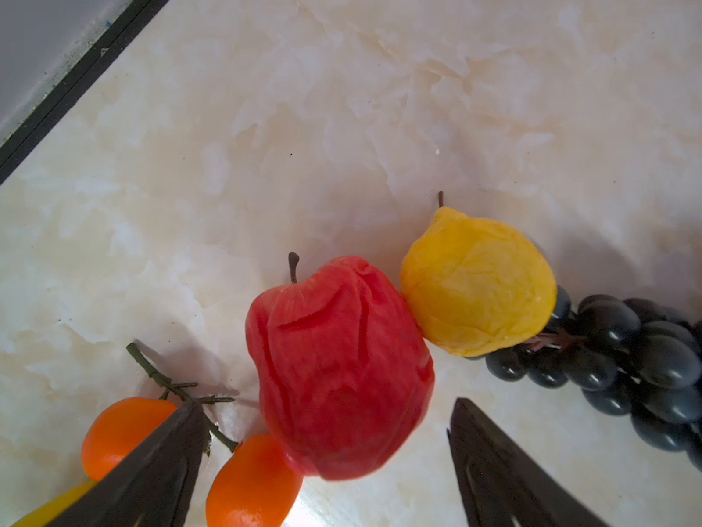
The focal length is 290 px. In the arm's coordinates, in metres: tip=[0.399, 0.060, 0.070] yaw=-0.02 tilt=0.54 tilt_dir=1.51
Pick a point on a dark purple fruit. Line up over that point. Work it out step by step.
Dark purple fruit: pixel (667, 363)
Going straight down, the gripper lands at: (322, 419)
Gap right in the image ≈ 0.126 m
Gap up in the image ≈ 0.013 m
Image right, in the arm's axes = (cos(yaw), sin(yaw)) = (cos(-0.02), sin(-0.02)) = (1.000, -0.020)
Image up, in the arm's axes = (-sin(yaw), cos(yaw)) = (0.020, 1.000)
Move = gap right × image right + gap up × image up = 0.126 × (1.000, -0.020) + 0.013 × (0.020, 1.000) = (0.126, 0.010) m
New position = tip + move = (0.399, 0.060) + (0.126, 0.010) = (0.525, 0.070) m
Length of the move = √(0.126² + 0.010²) = 0.126 m
Lined up before the move (within 0.02 m)? 0.126 ≥ 0.02, so no
